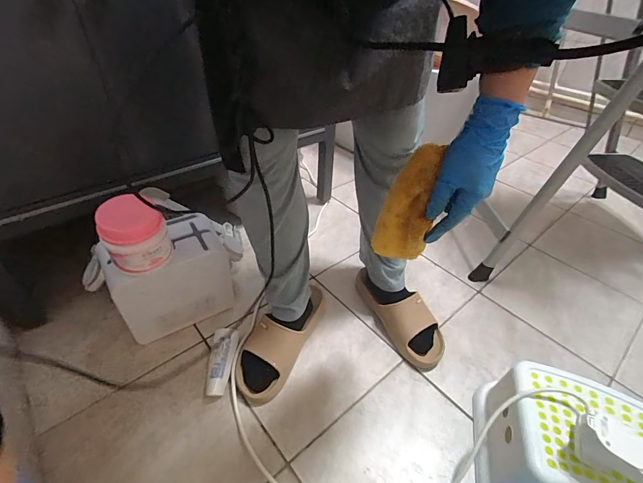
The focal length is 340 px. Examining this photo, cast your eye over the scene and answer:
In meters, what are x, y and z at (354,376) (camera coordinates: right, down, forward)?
(0.066, 0.268, 0.671)

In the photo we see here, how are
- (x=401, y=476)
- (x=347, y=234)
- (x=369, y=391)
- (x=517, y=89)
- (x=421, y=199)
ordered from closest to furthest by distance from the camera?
1. (x=517, y=89)
2. (x=421, y=199)
3. (x=401, y=476)
4. (x=369, y=391)
5. (x=347, y=234)

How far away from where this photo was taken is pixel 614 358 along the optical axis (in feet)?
2.543

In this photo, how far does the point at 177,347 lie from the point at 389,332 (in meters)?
0.448

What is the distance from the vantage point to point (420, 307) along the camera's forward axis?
2.448ft

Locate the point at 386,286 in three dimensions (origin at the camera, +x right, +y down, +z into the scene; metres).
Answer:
(0.140, 0.097, 0.734)

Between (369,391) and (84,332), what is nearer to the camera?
(369,391)

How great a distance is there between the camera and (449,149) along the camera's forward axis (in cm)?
38.4

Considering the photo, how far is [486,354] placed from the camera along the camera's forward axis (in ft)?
2.392

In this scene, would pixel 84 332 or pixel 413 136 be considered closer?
pixel 413 136

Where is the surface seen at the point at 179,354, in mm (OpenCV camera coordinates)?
(-290, 230, 687)

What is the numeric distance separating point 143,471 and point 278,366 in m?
0.255

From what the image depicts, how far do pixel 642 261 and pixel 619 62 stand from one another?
0.564m

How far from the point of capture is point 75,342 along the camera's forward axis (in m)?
0.702

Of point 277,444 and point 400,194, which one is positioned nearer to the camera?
point 400,194

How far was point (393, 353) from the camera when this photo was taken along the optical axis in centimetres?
70.8

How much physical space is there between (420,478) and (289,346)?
30.5 centimetres

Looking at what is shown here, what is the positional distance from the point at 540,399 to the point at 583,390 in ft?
0.247

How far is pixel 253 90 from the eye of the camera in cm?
41.7

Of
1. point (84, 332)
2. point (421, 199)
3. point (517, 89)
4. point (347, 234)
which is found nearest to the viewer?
point (517, 89)

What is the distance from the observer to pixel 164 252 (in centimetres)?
58.0

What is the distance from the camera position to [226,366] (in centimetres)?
65.0

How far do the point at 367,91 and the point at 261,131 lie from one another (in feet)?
0.488
